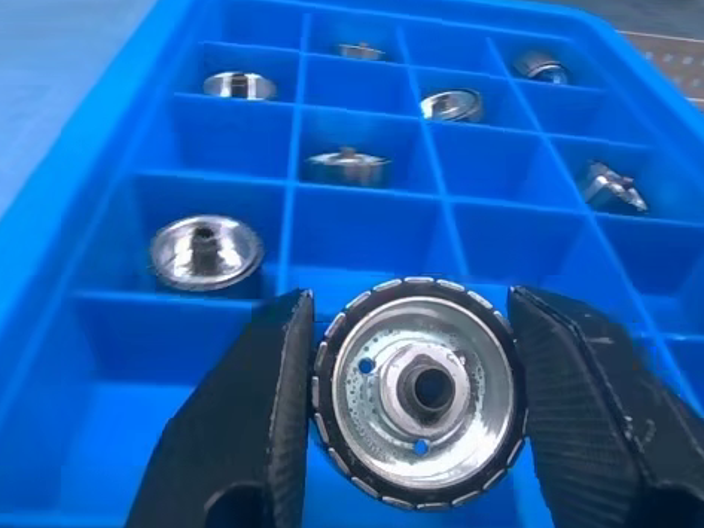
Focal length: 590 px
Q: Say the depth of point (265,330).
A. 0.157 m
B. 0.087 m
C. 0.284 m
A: B
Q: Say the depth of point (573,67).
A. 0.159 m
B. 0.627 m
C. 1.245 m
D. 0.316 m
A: D
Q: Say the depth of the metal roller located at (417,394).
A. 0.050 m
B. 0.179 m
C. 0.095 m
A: C
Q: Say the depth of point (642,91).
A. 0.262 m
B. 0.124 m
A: A
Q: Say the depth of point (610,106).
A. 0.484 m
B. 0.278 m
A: B
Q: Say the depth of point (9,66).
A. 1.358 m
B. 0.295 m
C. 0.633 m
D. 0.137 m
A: B
